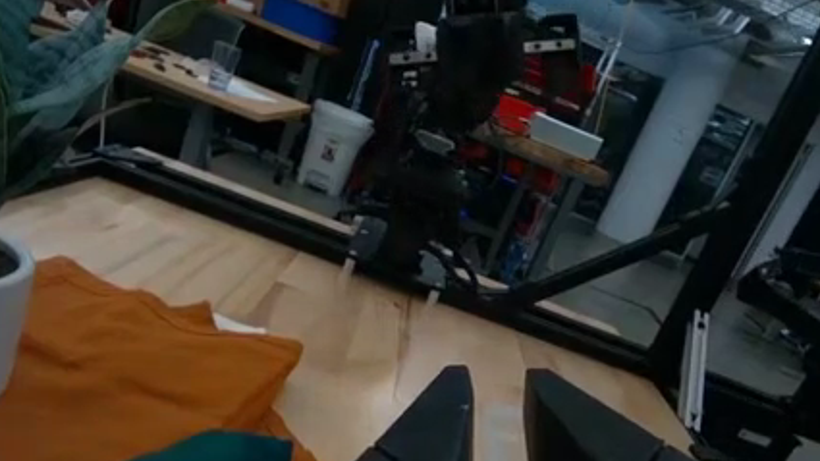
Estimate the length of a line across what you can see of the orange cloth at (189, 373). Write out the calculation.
Real size ≈ 17.7 cm
Endpoints: (4, 393), (296, 363)
Size in the image = √((296 − 4)² + (393 − 363)²) = 294 px
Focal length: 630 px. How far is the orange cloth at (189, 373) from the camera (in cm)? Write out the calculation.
Depth = focal length × real size / size in the image = 630 × 17.7 / 294 = 37.9 cm
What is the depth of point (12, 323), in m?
0.334
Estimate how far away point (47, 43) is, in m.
0.342
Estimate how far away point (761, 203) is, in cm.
76.4
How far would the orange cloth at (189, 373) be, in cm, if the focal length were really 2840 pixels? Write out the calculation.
Depth = focal length × real size / size in the image = 2840 × 17.7 / 294 = 171.0 cm
